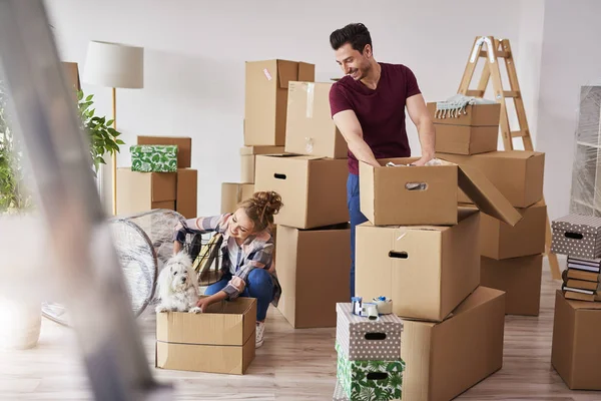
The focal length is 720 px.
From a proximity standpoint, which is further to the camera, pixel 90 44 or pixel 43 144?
pixel 90 44

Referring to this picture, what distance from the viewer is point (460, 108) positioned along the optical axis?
11.3ft

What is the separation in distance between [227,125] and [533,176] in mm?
2322

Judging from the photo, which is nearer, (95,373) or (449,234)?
(95,373)

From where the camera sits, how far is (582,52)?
457 cm

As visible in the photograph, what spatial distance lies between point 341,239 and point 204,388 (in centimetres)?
105

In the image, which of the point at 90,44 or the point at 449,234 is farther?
the point at 90,44

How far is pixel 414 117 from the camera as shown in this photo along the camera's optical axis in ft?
9.21

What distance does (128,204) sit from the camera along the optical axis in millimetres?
4129

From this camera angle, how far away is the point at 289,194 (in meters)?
3.33

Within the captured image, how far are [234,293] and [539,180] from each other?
165cm

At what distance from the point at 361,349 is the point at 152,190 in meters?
2.11

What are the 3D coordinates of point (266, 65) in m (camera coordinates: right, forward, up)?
(-0.20, 4.30, 0.81)

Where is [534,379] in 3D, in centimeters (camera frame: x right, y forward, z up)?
(91, 281, -70)

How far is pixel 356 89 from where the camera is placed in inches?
109

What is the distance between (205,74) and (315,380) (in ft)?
9.23

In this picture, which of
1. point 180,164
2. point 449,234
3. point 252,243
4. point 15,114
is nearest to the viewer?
point 15,114

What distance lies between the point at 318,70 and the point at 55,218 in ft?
15.7

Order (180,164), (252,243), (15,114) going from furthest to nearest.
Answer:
1. (180,164)
2. (252,243)
3. (15,114)

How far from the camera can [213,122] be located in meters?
5.05

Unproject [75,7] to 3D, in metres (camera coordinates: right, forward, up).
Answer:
(-1.52, 4.86, 1.30)

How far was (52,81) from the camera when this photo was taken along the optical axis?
1.12ft

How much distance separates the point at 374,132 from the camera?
9.26 feet
